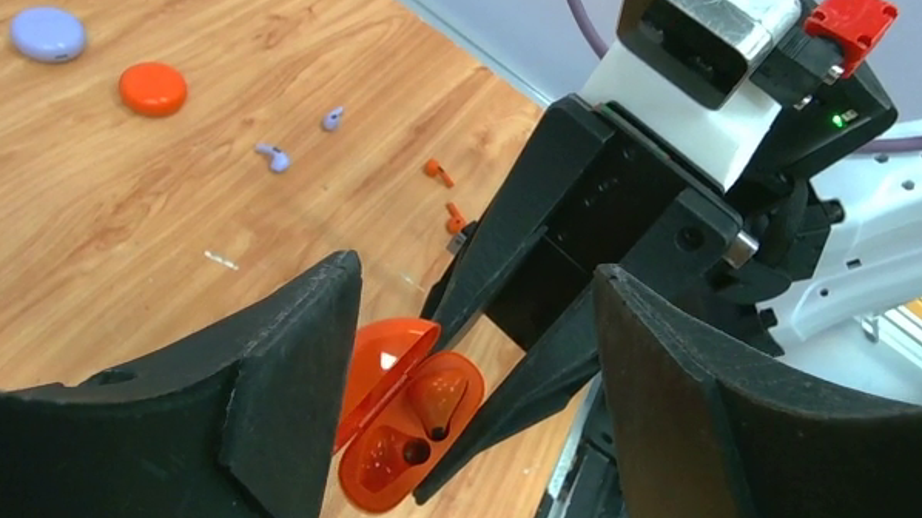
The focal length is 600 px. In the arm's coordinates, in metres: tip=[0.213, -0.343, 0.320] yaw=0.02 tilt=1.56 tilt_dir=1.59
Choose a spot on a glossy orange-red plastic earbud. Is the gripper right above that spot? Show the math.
Glossy orange-red plastic earbud: pixel (437, 393)
Spot straight below the gripper: (436, 316)
Gap right in the picture ≈ 0.003 m
Gap up in the picture ≈ -0.020 m
Picture right, in the arm's axes = (cos(yaw), sin(yaw)) = (cos(0.02), sin(0.02)) = (1.000, 0.020)
Picture up, in the arm's axes = (-sin(yaw), cos(yaw)) = (-0.020, 1.000)
Move = gap right · picture right + gap up · picture up = 0.003 · (1.000, 0.020) + (-0.020) · (-0.020, 1.000) = (0.003, -0.020) m
New position = tip + move = (0.213, -0.343) + (0.003, -0.020) = (0.216, -0.363) m
Length of the move = √(0.003² + (-0.020)²) = 0.02022 m
Lined up (within 0.02 m)? 0.02022 ≥ 0.02, so no
